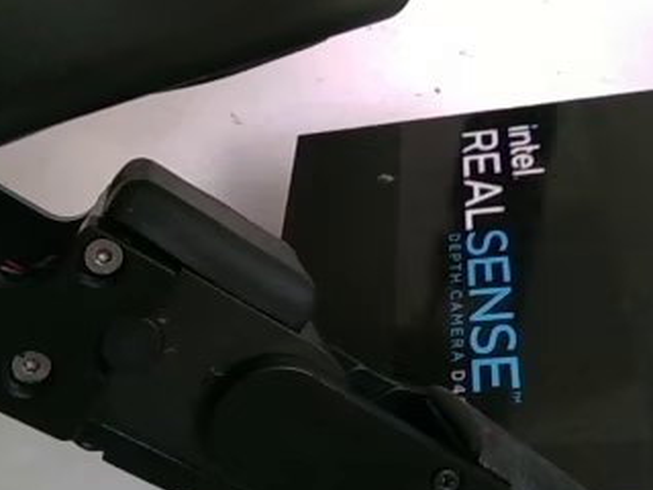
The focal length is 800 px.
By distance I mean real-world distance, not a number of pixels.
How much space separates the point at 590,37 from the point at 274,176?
0.165 metres

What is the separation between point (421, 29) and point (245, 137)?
9.6cm

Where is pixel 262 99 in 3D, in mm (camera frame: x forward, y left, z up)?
(252, 20, 46)

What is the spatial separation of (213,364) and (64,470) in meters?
0.100

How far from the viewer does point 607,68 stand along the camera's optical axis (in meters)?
0.310

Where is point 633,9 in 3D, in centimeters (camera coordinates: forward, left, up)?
(34.3, -13.6, 10.4)

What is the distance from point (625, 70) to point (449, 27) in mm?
74

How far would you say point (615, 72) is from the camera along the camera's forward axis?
31.0cm

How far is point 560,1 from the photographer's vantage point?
33.4cm

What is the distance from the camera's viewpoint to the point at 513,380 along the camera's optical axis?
0.429ft

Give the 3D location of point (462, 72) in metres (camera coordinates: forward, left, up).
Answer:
(0.286, -0.049, 0.063)

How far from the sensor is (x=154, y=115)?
23.7 centimetres

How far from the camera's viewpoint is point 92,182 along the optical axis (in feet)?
0.713

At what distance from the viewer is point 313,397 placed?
0.289 feet

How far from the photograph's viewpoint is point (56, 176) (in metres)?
0.216

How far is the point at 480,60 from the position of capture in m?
0.294
